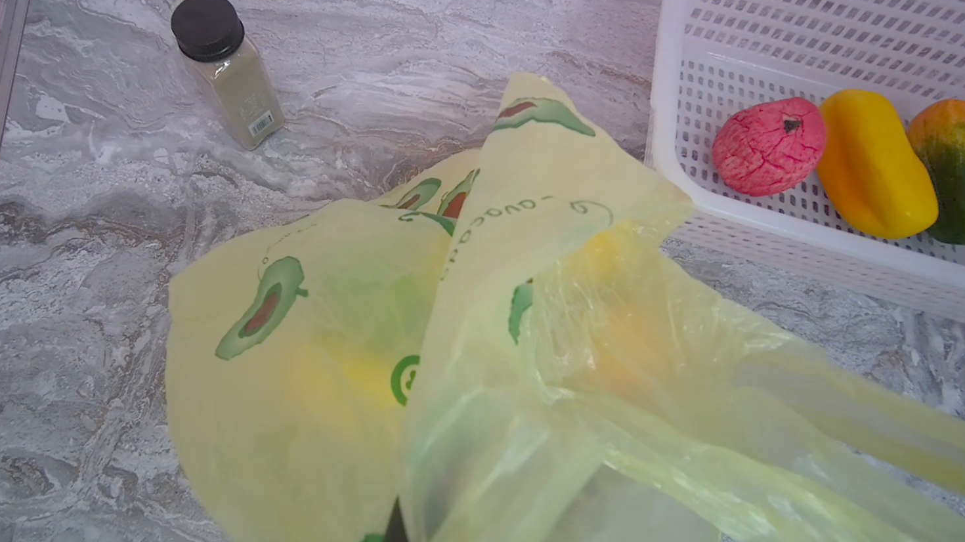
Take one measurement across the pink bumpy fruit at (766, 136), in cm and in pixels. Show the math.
Physical span ≈ 6.6 cm
Edges: (756, 105), (785, 191)
Span in the image = √((785 - 756)² + (191 - 105)²) = 91 px
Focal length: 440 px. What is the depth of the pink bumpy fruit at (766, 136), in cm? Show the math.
Distance from the camera = focal length × physical span / span in the image = 440 × 6.6 / 91 = 31.9 cm
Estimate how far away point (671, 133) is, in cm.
28.1
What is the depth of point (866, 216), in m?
0.349
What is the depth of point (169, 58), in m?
0.408
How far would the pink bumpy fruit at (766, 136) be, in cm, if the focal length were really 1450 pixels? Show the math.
Distance from the camera = focal length × physical span / span in the image = 1450 × 6.6 / 91 = 105.2 cm
